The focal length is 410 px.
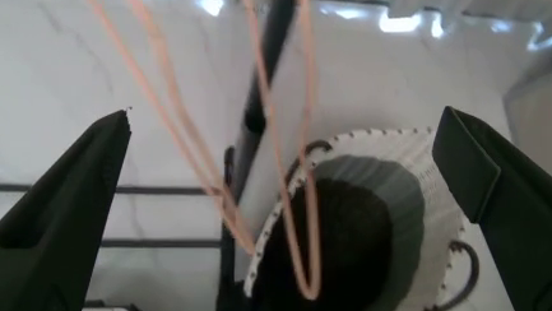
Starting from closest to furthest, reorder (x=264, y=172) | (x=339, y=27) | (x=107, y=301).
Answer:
(x=107, y=301)
(x=264, y=172)
(x=339, y=27)

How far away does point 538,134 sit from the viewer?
50.83 inches

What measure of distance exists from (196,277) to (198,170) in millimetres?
284

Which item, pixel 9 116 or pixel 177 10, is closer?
pixel 9 116

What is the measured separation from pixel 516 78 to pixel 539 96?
16.9cm

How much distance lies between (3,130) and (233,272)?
0.757 meters

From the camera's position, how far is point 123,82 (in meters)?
1.207

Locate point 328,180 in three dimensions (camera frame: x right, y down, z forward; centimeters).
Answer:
(12.9, 6.1, 105.6)

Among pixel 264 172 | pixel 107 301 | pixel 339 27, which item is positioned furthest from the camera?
pixel 339 27

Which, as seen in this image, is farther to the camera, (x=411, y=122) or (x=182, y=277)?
(x=411, y=122)

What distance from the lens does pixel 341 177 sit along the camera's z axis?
1.039m

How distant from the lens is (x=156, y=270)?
107.7 centimetres

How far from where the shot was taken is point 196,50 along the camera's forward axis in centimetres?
127.5

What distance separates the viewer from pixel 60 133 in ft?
3.721

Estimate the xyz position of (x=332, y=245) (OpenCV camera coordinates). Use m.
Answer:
(0.149, 0.241, 1.142)

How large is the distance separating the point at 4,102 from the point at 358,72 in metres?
1.078

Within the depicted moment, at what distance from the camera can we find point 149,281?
1.068 meters

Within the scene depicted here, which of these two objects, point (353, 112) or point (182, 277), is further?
point (353, 112)

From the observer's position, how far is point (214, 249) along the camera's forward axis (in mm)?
1115

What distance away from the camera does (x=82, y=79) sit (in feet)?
3.898

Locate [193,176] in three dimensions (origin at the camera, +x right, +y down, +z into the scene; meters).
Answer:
(-0.236, 0.058, 1.161)

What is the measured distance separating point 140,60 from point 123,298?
68.5cm

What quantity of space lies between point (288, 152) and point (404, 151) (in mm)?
407
